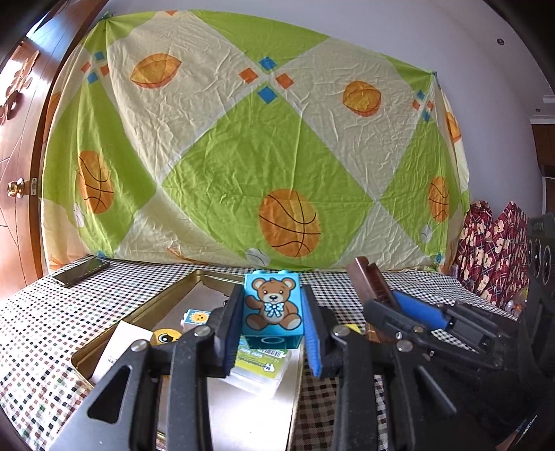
proximity winner the spot at x=356, y=210 vs the comb at x=368, y=280: the comb at x=368, y=280
the spot at x=424, y=138 distance from viewpoint: 0.518 metres
camera depth of the blue toy block at x=273, y=306: 0.109 metres
distance from camera to the gold metal tray at x=153, y=305: 0.243 metres
viewer distance to the sun-picture block at x=195, y=317: 0.243 metres
the spot at x=172, y=196 vs the spot at x=258, y=326 nearer: the spot at x=258, y=326
the spot at x=144, y=355 z-depth: 0.061 metres
less depth (the spot at x=282, y=291 vs the spot at x=226, y=138): the spot at x=282, y=291
